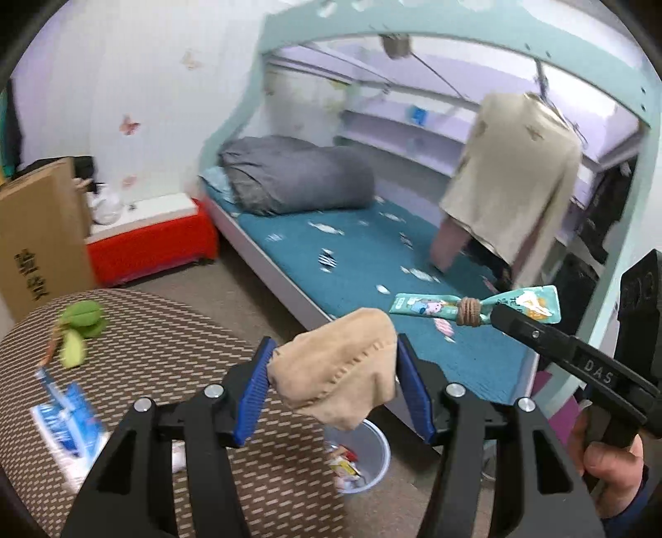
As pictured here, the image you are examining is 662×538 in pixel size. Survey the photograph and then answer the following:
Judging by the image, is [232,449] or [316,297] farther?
[316,297]

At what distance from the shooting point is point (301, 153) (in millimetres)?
1354

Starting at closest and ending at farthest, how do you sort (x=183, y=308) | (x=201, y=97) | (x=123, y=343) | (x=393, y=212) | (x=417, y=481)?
(x=123, y=343) → (x=183, y=308) → (x=417, y=481) → (x=201, y=97) → (x=393, y=212)

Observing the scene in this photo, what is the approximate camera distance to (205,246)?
1.395 metres

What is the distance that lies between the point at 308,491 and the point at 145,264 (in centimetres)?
144.3

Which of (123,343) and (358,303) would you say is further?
(358,303)

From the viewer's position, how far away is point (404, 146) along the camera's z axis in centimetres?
161.3

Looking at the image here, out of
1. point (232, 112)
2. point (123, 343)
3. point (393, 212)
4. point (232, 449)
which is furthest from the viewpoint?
point (393, 212)

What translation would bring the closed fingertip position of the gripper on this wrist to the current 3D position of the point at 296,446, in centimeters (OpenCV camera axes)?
(-3.5, 12.8, 7.3)

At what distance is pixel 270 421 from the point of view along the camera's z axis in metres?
0.219

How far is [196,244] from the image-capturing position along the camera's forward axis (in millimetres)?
1341

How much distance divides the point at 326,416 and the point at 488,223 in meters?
0.892

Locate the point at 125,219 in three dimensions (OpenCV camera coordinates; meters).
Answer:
(-1.120, -0.305, 1.014)

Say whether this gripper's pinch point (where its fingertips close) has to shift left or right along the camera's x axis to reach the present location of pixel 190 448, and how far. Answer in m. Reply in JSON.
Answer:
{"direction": "left", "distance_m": 0.037}

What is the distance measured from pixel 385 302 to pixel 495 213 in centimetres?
50.3

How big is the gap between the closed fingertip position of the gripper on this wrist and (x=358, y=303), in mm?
719

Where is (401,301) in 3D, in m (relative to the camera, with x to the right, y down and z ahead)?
(0.059, 0.021, 0.210)

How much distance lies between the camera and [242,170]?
46.69 inches

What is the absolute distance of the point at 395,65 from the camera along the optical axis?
4.650 ft

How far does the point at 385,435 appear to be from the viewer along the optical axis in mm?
871

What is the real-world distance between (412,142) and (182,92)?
1.536 meters

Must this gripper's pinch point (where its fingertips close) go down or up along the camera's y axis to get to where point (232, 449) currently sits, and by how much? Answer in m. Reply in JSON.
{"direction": "down", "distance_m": 0.128}

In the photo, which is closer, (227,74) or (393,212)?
(227,74)

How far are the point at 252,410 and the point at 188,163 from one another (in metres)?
1.722

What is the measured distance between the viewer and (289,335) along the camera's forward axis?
47.40 inches

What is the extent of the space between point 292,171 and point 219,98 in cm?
76.8

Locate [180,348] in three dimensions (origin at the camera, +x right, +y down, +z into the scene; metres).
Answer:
(-0.182, 0.086, 0.257)
